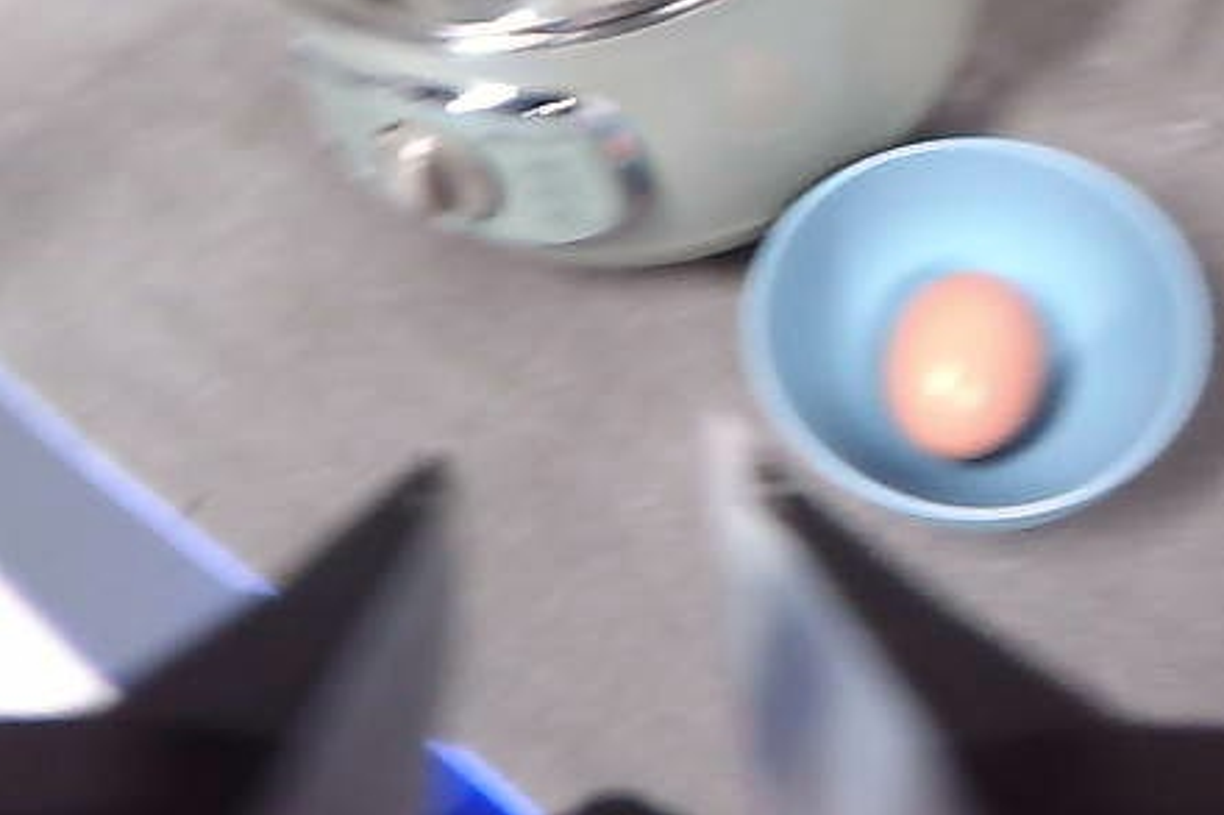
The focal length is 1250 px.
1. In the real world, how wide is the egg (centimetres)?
4.6 centimetres
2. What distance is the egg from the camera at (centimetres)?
36.6 centimetres
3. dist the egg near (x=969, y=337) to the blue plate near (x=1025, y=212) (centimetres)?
4.8 centimetres
